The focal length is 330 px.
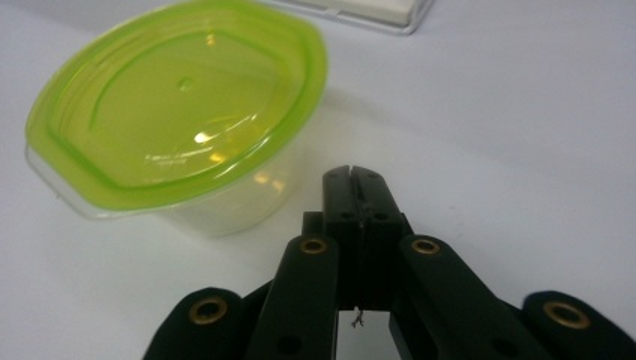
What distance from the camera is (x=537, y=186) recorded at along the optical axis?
0.151 m

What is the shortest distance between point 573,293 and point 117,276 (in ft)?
0.621

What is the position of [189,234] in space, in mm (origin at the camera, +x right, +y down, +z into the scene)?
(-60, 26, 152)

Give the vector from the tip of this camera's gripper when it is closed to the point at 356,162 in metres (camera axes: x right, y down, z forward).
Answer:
(0.011, -0.015, 0.054)

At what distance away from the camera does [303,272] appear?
0.064 meters

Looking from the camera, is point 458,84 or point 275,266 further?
point 458,84

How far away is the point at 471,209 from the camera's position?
14.8 centimetres

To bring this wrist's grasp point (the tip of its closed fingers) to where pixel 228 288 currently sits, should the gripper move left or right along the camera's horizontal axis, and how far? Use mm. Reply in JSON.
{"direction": "left", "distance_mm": 46}

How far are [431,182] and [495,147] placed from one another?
4.0cm

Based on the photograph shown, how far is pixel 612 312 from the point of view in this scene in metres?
0.121

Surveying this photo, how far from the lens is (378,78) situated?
198mm

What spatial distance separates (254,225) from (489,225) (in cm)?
10.6

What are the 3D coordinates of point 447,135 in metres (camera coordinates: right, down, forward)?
(0.068, -0.023, 0.171)

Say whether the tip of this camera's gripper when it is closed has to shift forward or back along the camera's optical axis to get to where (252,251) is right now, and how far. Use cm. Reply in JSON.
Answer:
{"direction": "forward", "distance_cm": 3.3}

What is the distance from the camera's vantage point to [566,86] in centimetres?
18.2

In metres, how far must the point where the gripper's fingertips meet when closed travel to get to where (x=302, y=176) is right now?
0.055

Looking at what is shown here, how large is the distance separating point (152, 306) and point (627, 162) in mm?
225

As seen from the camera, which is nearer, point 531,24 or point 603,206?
point 603,206

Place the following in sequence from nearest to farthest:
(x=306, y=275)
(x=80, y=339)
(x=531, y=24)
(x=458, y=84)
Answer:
(x=306, y=275), (x=80, y=339), (x=458, y=84), (x=531, y=24)

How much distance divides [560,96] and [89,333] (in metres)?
0.256

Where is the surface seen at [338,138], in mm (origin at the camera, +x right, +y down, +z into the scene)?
(11, -22, 176)

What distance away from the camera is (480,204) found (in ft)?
0.487

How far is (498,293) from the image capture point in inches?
5.02

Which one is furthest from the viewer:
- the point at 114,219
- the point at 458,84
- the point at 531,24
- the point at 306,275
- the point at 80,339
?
the point at 531,24

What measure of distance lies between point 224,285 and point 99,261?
0.203 feet

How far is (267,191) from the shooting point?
15.7 cm

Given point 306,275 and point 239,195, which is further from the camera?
point 239,195
